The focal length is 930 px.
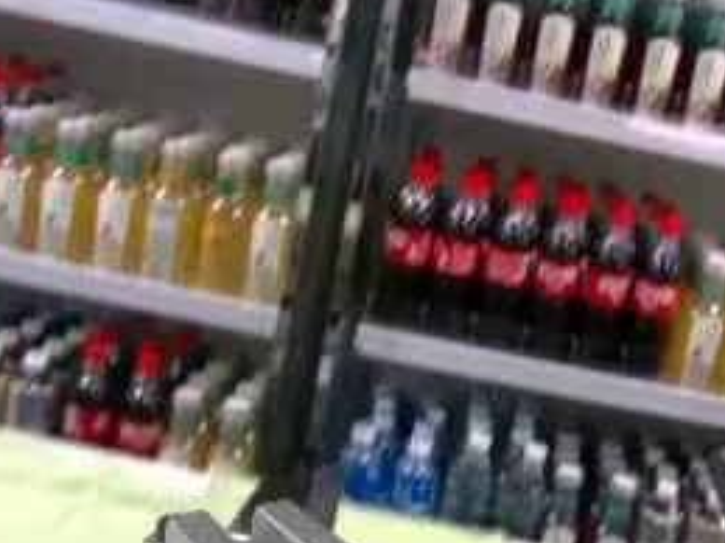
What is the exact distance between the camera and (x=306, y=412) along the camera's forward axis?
1.26 m

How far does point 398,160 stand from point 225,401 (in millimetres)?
440

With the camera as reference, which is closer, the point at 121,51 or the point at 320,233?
the point at 320,233

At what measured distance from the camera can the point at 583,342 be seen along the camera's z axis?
4.250ft

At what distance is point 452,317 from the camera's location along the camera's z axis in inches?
51.85

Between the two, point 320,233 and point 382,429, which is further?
point 382,429

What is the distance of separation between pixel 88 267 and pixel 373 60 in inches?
19.65

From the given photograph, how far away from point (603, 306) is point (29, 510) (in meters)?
0.91

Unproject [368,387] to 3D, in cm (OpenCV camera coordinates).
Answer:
(1.4, 18.3, 147.7)

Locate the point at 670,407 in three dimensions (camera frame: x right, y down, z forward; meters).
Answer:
(0.426, 0.188, 1.233)

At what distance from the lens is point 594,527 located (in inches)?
51.56

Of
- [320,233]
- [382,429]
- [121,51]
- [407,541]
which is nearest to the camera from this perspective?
[407,541]

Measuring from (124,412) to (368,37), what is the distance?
642mm

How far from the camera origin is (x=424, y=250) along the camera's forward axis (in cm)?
129.6

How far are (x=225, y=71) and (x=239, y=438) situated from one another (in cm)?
61.7

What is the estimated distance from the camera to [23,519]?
0.52m

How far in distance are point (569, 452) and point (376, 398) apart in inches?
12.22

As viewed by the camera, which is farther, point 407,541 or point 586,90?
point 586,90

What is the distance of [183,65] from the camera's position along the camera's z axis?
1609 mm

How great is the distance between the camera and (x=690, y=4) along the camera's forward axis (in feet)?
4.00

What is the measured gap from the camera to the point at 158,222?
1.35 m

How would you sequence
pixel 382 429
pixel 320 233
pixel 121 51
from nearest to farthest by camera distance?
pixel 320 233 < pixel 382 429 < pixel 121 51

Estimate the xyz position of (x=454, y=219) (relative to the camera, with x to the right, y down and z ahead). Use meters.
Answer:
(0.133, -0.072, 1.295)
